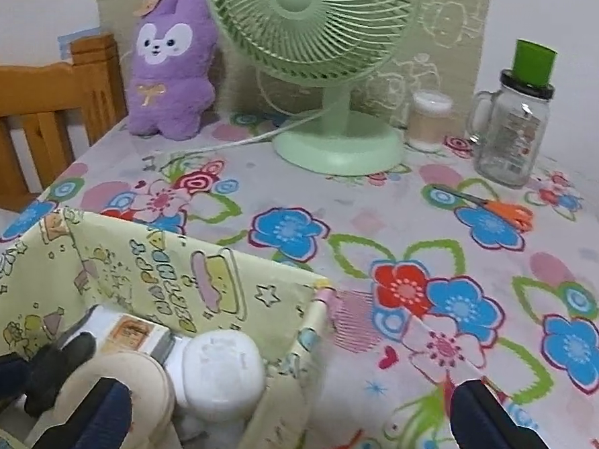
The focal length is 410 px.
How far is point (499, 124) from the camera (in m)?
0.442
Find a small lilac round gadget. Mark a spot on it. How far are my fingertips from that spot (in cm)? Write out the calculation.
Where the fingertips would meet: pixel (292, 383), depth: about 12.9 cm
Small lilac round gadget: pixel (223, 371), depth: about 21.2 cm
Ahead = object depth - fingertip depth = 21.2 - 12.9 = 8.3 cm
Right of the fingertips: about -3.6 cm
Down from the fingertips: about 1.8 cm
Straight-line distance = sqrt(ahead^2 + right^2 + down^2) = sqrt(8.3^2 + (-3.6)^2 + 1.8^2) = 9.2 cm
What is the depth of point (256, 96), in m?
0.604
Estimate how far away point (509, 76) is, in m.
0.405
